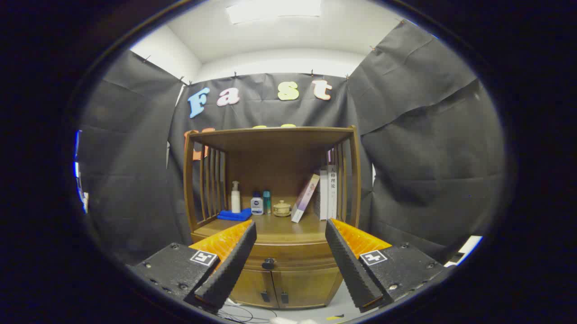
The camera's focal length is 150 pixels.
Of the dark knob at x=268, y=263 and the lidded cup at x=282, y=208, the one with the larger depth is the lidded cup.
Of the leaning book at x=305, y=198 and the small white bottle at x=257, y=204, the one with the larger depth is the small white bottle.
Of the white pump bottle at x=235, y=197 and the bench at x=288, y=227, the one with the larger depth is the white pump bottle.
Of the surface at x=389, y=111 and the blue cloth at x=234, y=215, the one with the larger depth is the surface at x=389, y=111.
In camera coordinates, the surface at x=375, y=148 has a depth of 95.0 cm.
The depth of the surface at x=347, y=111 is 123.9 cm.
